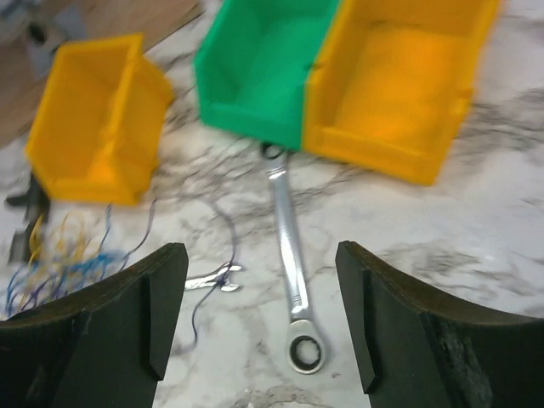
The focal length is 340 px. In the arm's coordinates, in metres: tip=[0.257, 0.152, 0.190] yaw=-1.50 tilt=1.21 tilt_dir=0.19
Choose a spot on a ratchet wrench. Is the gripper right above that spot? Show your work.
Ratchet wrench: at (291, 255)
Where the gripper would land: (325, 283)
Error right in the picture ≈ -0.030 m
Error up in the picture ≈ 0.027 m
Picture right, in the arm's axes = (cos(yaw), sin(yaw)) = (cos(-1.50), sin(-1.50)) = (0.071, -0.997)
Picture up, in the arm's axes = (-sin(yaw), cos(yaw)) = (0.997, 0.071)
Move = error right × picture right + error up × picture up = -0.030 × (0.071, -0.997) + 0.027 × (0.997, 0.071) = (0.025, 0.032) m
New position = tip + move = (0.257, 0.152) + (0.025, 0.032) = (0.282, 0.184) m
Length of the move = √(0.025² + 0.032²) = 0.041 m
Lined up (within 0.02 m)? 0.041 ≥ 0.02, so no
